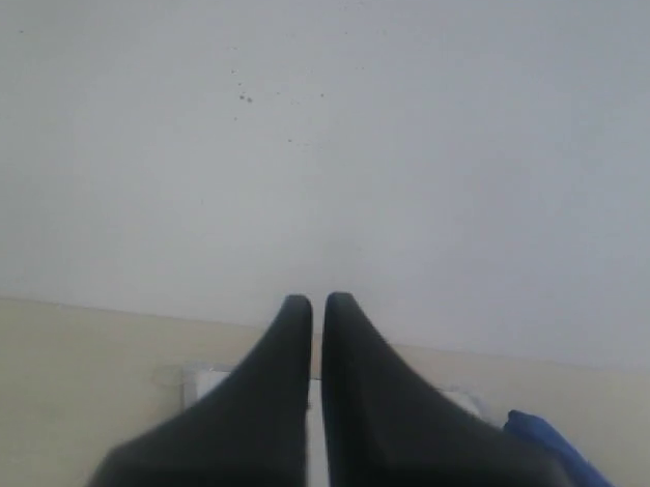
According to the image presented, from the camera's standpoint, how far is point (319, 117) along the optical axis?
636 millimetres

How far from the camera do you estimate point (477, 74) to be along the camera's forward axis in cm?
65.9

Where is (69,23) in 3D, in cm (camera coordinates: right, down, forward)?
(-27.2, -23.5, 53.6)

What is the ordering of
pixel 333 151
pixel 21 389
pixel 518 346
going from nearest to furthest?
1. pixel 21 389
2. pixel 333 151
3. pixel 518 346

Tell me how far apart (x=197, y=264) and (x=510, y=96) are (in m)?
0.475

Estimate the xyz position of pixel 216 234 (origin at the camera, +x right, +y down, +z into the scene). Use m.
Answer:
(-0.143, -0.012, 0.669)

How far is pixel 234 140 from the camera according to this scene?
624mm

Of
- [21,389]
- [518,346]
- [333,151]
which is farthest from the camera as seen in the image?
[518,346]

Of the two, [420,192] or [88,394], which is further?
[420,192]

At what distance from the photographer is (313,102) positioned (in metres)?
0.627

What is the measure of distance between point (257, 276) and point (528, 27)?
0.482m

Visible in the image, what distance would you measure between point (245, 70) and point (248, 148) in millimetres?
93

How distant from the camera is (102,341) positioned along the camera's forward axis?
624 mm

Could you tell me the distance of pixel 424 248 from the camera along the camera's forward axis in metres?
0.748

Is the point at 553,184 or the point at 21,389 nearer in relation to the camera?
the point at 21,389

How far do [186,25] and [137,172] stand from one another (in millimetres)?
181

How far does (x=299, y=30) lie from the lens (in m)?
0.589

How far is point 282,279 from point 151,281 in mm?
173

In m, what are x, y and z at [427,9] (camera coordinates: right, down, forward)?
(0.125, -0.285, 0.614)

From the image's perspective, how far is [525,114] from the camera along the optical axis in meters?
0.697

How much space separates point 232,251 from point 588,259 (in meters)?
0.560

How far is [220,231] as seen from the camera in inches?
26.31

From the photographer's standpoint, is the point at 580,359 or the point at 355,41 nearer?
the point at 355,41
